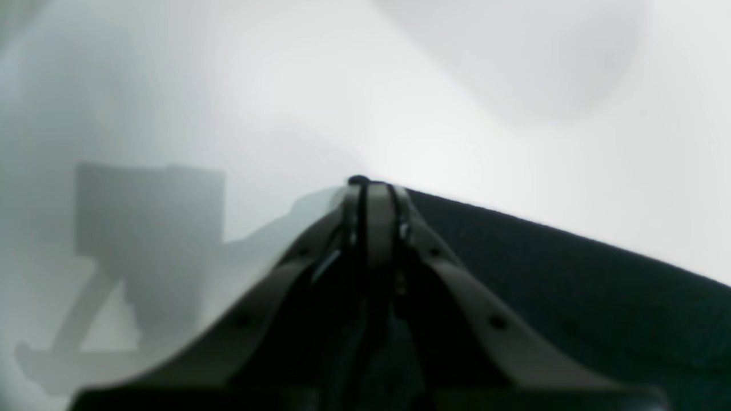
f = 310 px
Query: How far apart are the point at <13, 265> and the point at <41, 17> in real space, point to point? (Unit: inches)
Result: 4.0 in
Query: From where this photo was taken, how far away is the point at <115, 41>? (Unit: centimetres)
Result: 12.1 cm
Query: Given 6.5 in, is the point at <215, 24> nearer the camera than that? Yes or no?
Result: yes
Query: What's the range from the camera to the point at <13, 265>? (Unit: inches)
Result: 5.0 in
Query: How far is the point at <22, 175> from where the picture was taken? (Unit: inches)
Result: 4.9 in
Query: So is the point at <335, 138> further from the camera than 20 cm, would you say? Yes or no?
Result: no
